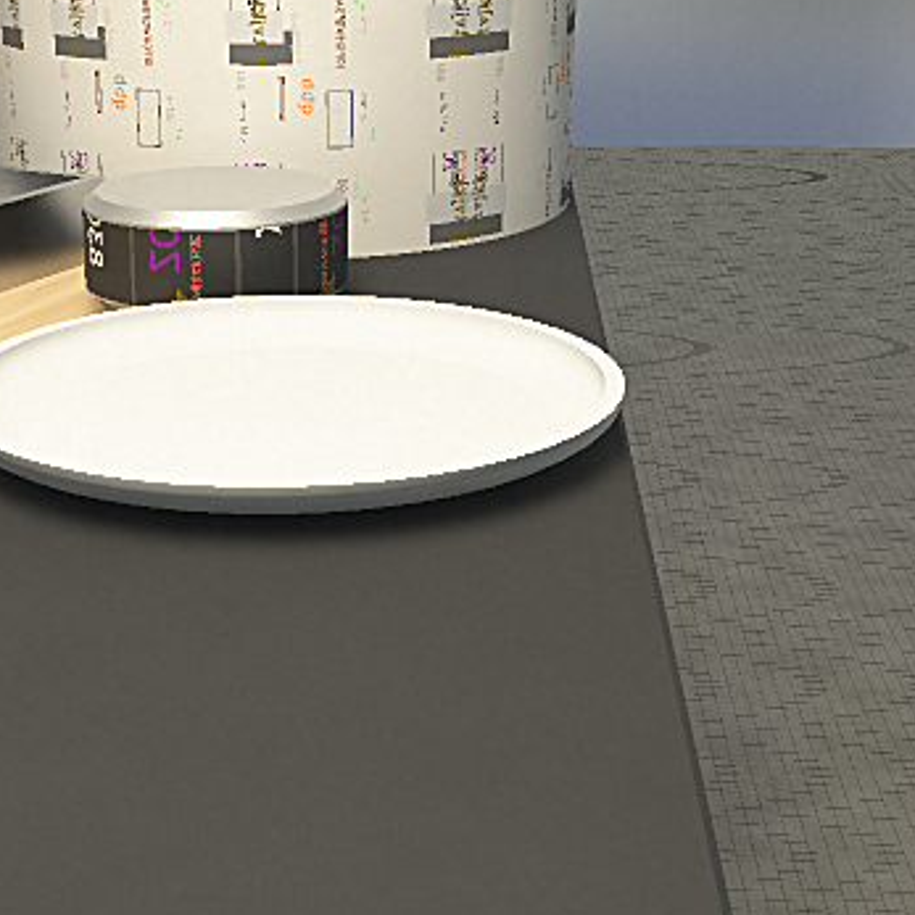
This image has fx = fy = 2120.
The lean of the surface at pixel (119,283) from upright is 0°.
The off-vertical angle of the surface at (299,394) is 90°.
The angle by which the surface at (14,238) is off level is 90°.
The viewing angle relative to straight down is 72°.
